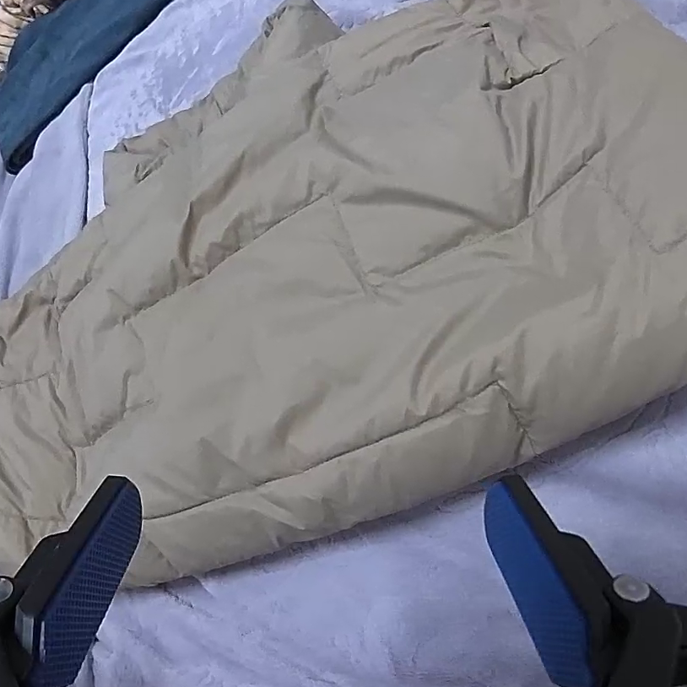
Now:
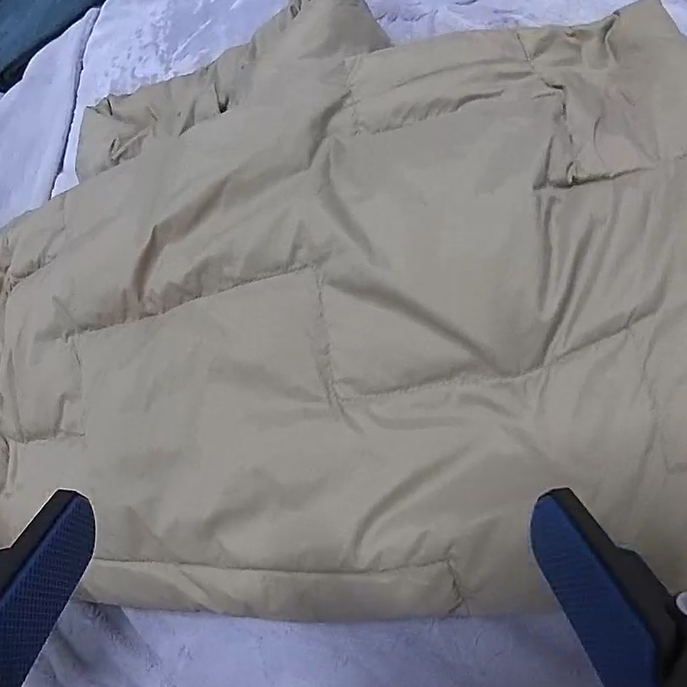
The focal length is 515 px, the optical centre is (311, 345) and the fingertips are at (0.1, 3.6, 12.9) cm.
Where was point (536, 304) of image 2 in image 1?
[508, 168]
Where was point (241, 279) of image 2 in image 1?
[271, 222]
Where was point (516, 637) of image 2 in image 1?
[592, 490]
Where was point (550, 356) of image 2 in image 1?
[532, 206]
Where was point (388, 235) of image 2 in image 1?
[382, 152]
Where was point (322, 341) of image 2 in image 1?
[348, 245]
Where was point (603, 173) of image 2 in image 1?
[534, 70]
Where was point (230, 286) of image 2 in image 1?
[263, 231]
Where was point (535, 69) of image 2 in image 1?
[465, 20]
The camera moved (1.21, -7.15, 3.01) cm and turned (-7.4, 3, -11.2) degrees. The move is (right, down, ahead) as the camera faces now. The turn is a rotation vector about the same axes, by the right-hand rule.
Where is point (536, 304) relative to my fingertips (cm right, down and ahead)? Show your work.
Match in image 1: (508, 168)
Lens distortion: too large to triangulate
Depth by eye ≈ 16.7 cm
Right of the camera ≈ 7.8 cm
Down from the camera ≈ -1.4 cm
From the fingertips = (right, down, depth) - fingertips = (7.8, -1.4, 16.7) - (0.1, 3.6, 12.9) = (7.7, -5.0, 3.8) cm
Would closing now pinch that exact spot? no
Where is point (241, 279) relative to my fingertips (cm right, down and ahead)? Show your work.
Match in image 1: (271, 222)
Lens distortion: small
Without the rotation = (271, 222) rotated by (7.4, -3, 11.2) degrees = (274, 140)
Disparity in y = 140 - 279 = -139 px
Pixels from centre = 140 - 345 = -205 px
Depth = (focal length · move down - pixels from centre · move ahead) / disparity = (515 · (-7.15) - (-205) · 3.01) / (-139) = (-3682.25 - (-617.05)) / (-139) = -3065.2 / (-139) = 22.1 cm
Right of the camera = (x - centre x) · depth / focal length = (241 - 311) · 22.1 / 515 = -3.0 cm
Down from the camera = (y - centre y) · depth / focal length = (279 - 345) · 22.1 / 515 = -2.8 cm
From the fingertips = (right, down, depth) - fingertips = (-3.0, -2.8, 22.1) - (0.1, 3.6, 12.9) = (-3.1, -6.4, 9.2) cm
Would closing now pinch that exact spot? no
